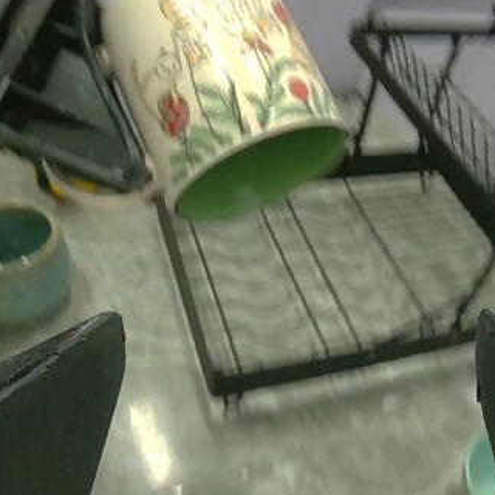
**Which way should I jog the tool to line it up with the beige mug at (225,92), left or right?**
left

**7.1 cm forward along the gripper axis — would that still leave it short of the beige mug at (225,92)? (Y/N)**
Y

